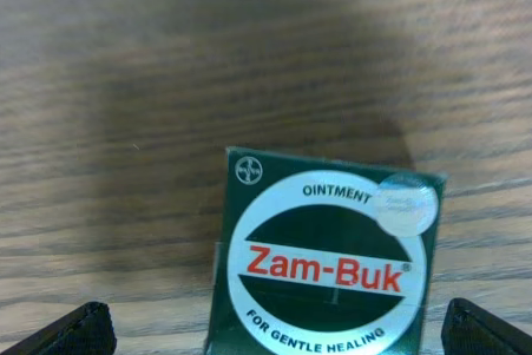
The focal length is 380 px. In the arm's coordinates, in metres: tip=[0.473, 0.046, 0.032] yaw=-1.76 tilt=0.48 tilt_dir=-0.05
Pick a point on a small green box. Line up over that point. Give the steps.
Small green box: at (324, 256)
Going straight down, the gripper lands at: (268, 305)
Error right in the picture ≈ 0.016 m
Error up in the picture ≈ 0.014 m
Picture right, in the arm's axes = (cos(yaw), sin(yaw)) = (cos(-1.76), sin(-1.76)) = (-0.188, -0.982)
Picture up, in the arm's axes = (-sin(yaw), cos(yaw)) = (0.982, -0.188)
Move = error right × picture right + error up × picture up = 0.016 × (-0.188, -0.982) + 0.014 × (0.982, -0.188) = (0.011, -0.018) m
Target = tip + move = (0.473, 0.046) + (0.011, -0.018) = (0.484, 0.028) m
Distance to move = √(0.011² + (-0.018)²) = 0.021 m
Already lined up (within 0.02 m)? 0.021 ≥ 0.02, so no
